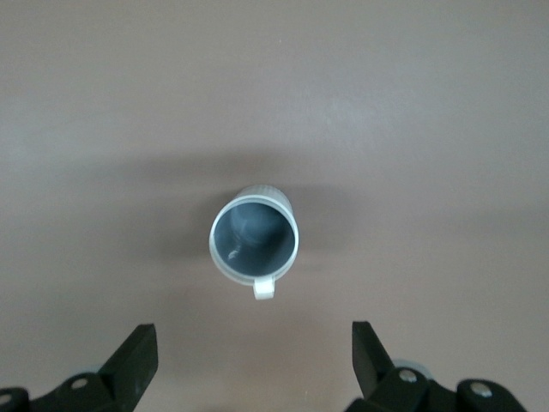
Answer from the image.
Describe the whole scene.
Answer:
A white cup with a small handle sits on a plain, slightly shiny beige-grey surface, seen from above. Soft shadows fall around it. Two dark gripper fingers reach in from the bottom corners of the view.
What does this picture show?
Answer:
It shows a view from above of a white cup on a plain beige-grey surface, with two black gripper fingers at the lower edge.
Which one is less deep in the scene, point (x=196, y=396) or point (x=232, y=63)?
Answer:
point (x=232, y=63)
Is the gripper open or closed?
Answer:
The gripper is open.
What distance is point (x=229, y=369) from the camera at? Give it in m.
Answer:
about 0.443 m
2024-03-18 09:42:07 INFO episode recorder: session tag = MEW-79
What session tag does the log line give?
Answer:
The session tag is MEW-79.
